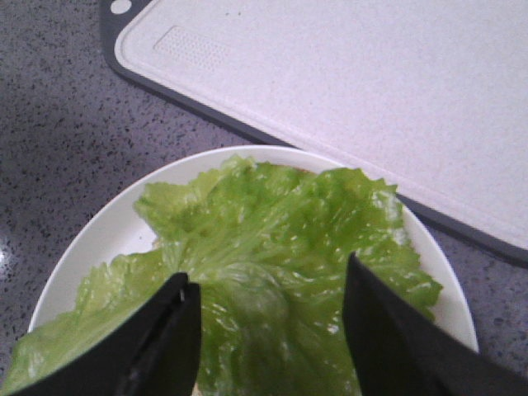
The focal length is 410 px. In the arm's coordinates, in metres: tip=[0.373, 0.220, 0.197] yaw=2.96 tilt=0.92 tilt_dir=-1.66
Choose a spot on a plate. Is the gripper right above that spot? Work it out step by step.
Plate: at (116, 231)
Spot straight below the gripper: (284, 330)
Error right in the image ≈ -0.087 m
Error up in the image ≈ 0.058 m
Image right, in the arm's axes = (cos(yaw), sin(yaw)) = (cos(2.96), sin(2.96)) = (-0.984, 0.181)
Image up, in the arm's axes = (-sin(yaw), cos(yaw)) = (-0.181, -0.984)
Move = error right × image right + error up × image up = -0.087 × (-0.984, 0.181) + 0.058 × (-0.181, -0.984) = (0.075, -0.073) m
Goal = tip + move = (0.373, 0.220) + (0.075, -0.073) = (0.448, 0.147) m
Distance to move = √(0.075² + (-0.073)²) = 0.105 m
Lined up (within 0.02 m)? 0.105 ≥ 0.02, so no
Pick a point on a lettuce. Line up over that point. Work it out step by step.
Lettuce: at (265, 233)
Spot straight below the gripper: (284, 330)
Error right in the image ≈ -0.006 m
Error up in the image ≈ 0.039 m
Image right, in the arm's axes = (cos(yaw), sin(yaw)) = (cos(2.96), sin(2.96)) = (-0.984, 0.181)
Image up, in the arm's axes = (-sin(yaw), cos(yaw)) = (-0.181, -0.984)
Move = error right × image right + error up × image up = -0.006 × (-0.984, 0.181) + 0.039 × (-0.181, -0.984) = (-0.001, -0.039) m
Goal = tip + move = (0.373, 0.220) + (-0.001, -0.039) = (0.372, 0.181) m
Distance to move = √((-0.001)² + (-0.039)²) = 0.039 m
Lined up already (within 0.02 m)? 0.039 ≥ 0.02, so no
